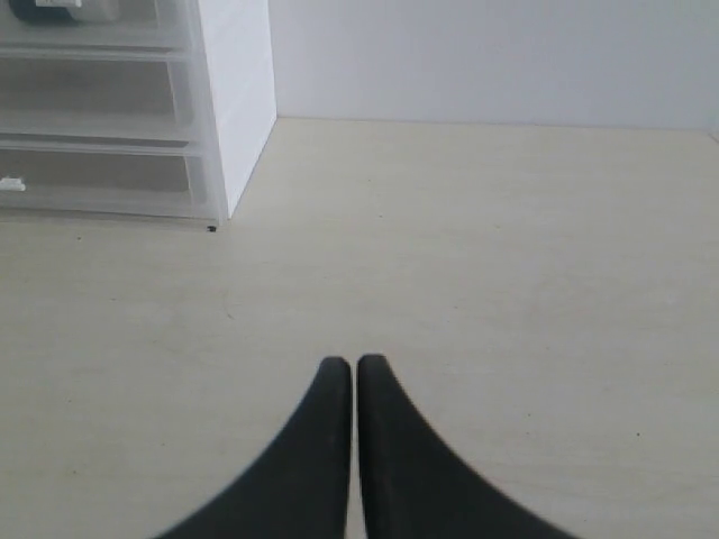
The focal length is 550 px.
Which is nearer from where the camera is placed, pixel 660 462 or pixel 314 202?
pixel 660 462

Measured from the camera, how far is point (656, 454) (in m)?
0.307

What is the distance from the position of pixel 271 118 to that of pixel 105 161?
0.746 ft

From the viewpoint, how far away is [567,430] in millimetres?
318

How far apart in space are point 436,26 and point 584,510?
0.495m

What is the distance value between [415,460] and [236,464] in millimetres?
249

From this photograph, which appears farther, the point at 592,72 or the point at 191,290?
the point at 592,72

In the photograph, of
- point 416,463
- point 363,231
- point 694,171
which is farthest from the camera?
point 694,171

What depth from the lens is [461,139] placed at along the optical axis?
64.0 cm

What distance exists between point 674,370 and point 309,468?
356 mm

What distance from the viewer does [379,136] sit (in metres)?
0.646

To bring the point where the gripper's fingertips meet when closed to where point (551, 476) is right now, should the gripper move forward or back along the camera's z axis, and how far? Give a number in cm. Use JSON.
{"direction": "forward", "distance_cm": 17.5}

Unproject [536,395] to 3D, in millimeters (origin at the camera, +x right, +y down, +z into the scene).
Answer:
(108, 91, 338)

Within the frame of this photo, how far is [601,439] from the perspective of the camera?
314mm

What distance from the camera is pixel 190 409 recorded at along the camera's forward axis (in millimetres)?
327

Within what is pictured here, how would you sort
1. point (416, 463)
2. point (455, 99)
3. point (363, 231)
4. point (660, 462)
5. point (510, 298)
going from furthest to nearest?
1. point (455, 99)
2. point (363, 231)
3. point (510, 298)
4. point (660, 462)
5. point (416, 463)

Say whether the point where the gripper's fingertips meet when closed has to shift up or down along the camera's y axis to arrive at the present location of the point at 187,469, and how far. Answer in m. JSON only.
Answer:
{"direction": "down", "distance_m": 0.087}

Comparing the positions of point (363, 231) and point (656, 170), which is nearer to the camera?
point (363, 231)

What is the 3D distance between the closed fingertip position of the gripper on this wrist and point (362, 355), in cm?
24.5

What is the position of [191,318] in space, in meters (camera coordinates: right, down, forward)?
(-0.117, 0.051, 0.389)

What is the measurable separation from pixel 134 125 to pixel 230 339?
19.8 cm

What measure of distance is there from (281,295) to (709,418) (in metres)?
0.283

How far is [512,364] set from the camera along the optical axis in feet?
1.175

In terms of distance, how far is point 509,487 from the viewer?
289 millimetres

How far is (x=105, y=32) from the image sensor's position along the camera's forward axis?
403 mm

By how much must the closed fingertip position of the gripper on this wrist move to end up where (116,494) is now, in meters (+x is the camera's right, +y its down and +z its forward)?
(-0.122, 0.094, 0.163)

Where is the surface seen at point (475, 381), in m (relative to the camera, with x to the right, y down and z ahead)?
(0.074, 0.085, 0.346)
